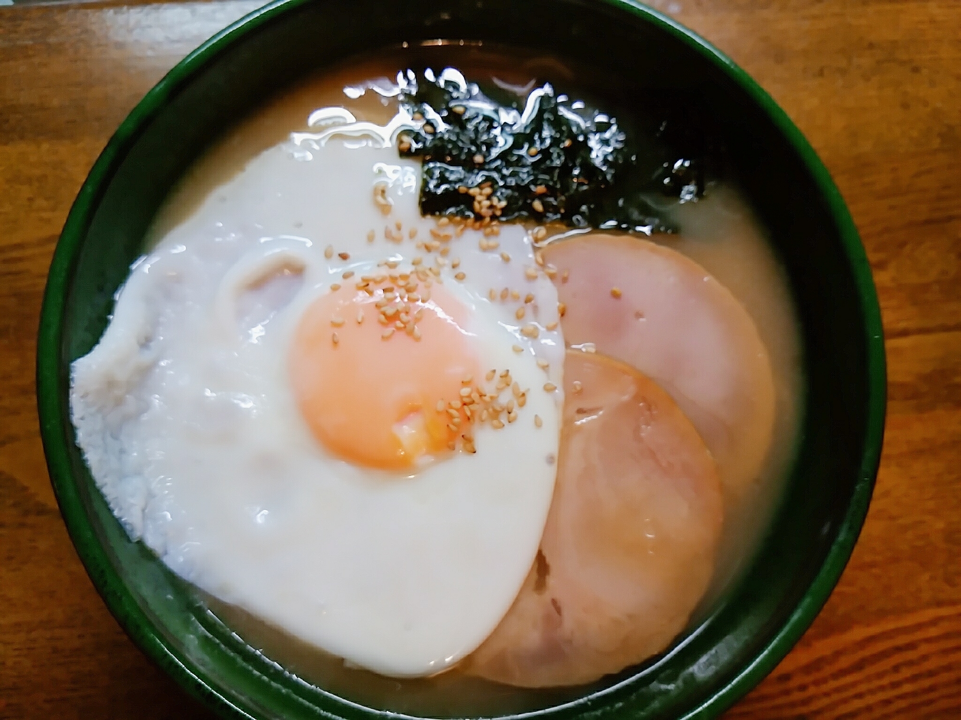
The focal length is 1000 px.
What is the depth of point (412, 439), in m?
0.210
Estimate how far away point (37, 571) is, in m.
0.215
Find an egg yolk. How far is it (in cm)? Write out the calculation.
Location: (381, 374)
Endpoints: (295, 396), (474, 351)
Size in the image = sqrt((474 - 295)^2 + (396 - 351)^2) = 185 px
Actual size: about 3.9 cm
Distance = focal length * actual size / size in the image = 1000 * 3.9 / 185 = 21.1 cm
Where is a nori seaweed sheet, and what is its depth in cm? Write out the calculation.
Location: (553, 154)
Endpoints: (405, 134), (714, 175)
Size in the image = sqrt((714 - 405)^2 + (175 - 134)^2) = 312 px
Actual size: about 7.3 cm
Distance = focal length * actual size / size in the image = 1000 * 7.3 / 312 = 23.4 cm
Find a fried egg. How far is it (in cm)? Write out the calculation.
Location: (332, 404)
Endpoints: (244, 170), (440, 669)
Size in the image = sqrt((440 - 244)^2 + (669 - 170)^2) = 536 px
Actual size: about 11.3 cm
Distance = focal length * actual size / size in the image = 1000 * 11.3 / 536 = 21.1 cm
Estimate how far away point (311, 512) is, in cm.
20.8
